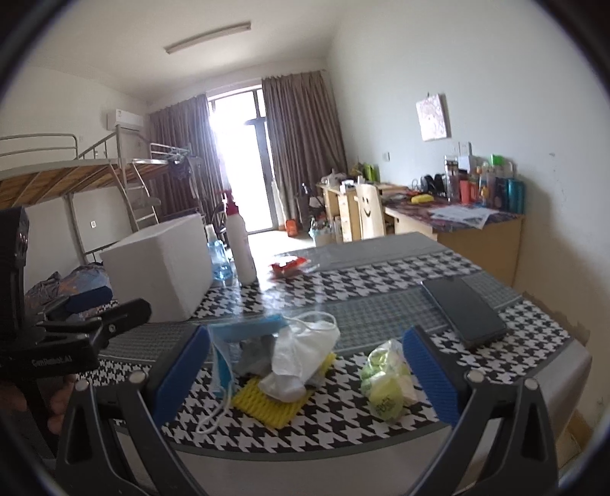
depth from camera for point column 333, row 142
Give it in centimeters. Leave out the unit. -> 351.3
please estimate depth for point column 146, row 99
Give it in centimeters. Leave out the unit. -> 274.2
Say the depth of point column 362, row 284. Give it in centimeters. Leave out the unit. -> 41.1
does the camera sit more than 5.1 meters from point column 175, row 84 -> nope
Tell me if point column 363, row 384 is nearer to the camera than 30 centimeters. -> yep
